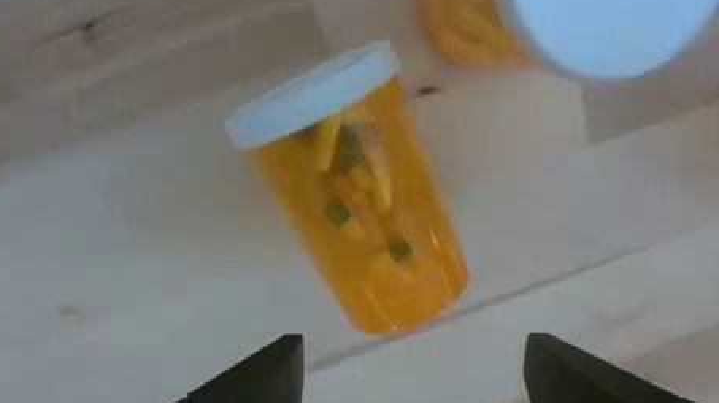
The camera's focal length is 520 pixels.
What is the two-direction offset between the gripper axis and the white cap at (607, 24)? Answer in cm.
Answer: Right: 3.3 centimetres, up: 6.4 centimetres.
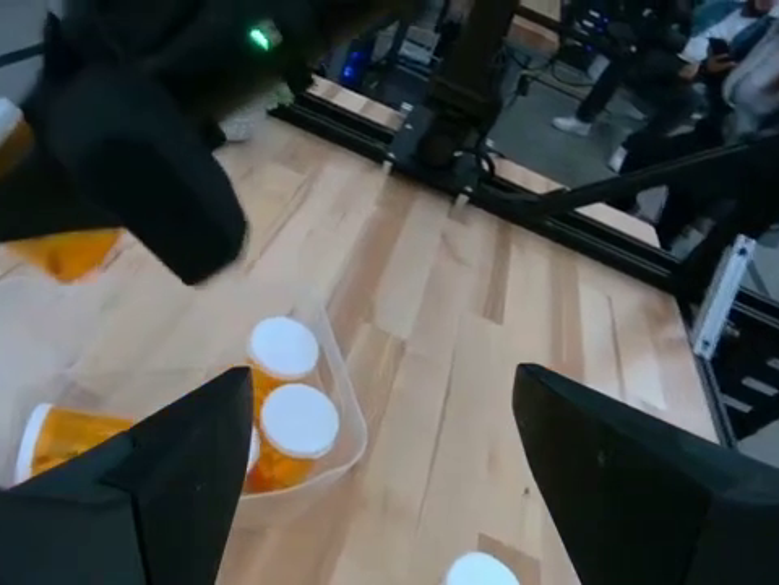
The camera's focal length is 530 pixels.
What is the two-direction offset between the gripper axis and the white cap at (299, 413)? Answer in cm.
Answer: Left: 3.5 centimetres, down: 11.0 centimetres.
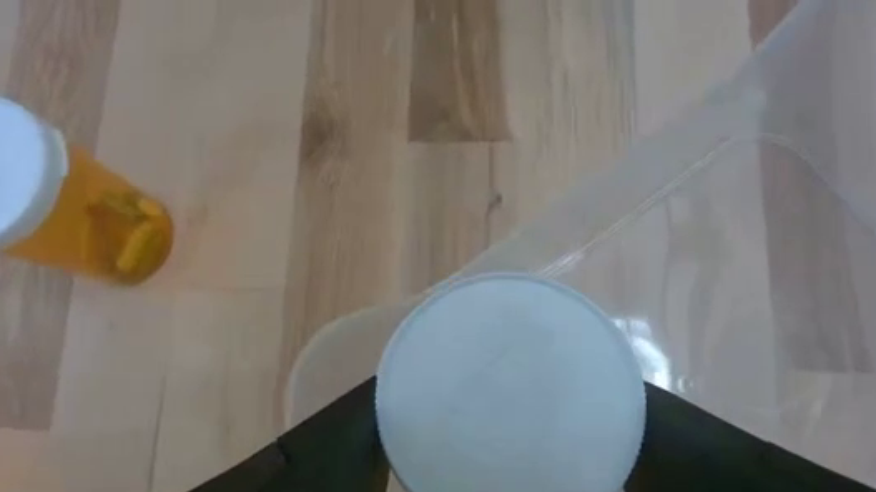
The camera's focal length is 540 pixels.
What is the two-direction offset between the gripper axis and the bottle at (22, 198)? Answer in cm.
Answer: Left: 12.8 centimetres, up: 3.1 centimetres.
